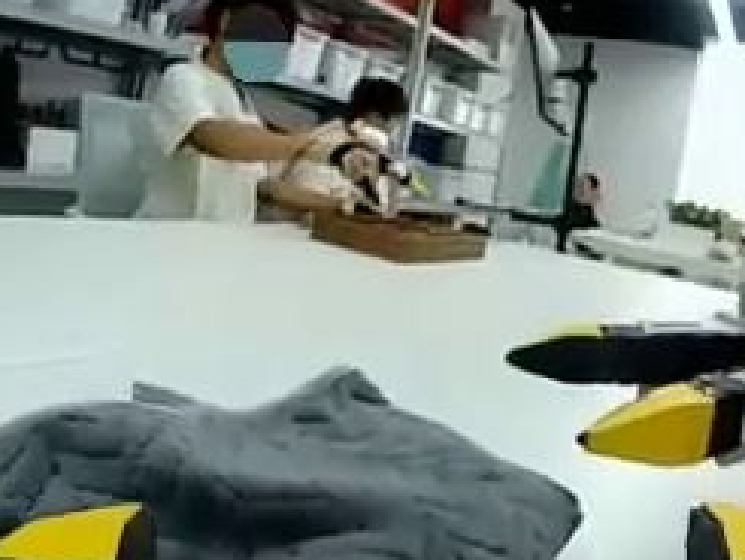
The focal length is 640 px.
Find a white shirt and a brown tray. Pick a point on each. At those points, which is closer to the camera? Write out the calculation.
White shirt: pixel (210, 189), depth ≈ 148.3 cm
Brown tray: pixel (398, 240), depth ≈ 123.9 cm
Comparison: 123.9 < 148.3
Answer: brown tray
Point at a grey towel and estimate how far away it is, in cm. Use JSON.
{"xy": [352, 552], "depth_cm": 19.7}
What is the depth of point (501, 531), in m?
0.238
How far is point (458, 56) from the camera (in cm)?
444.6
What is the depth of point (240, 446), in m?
0.245
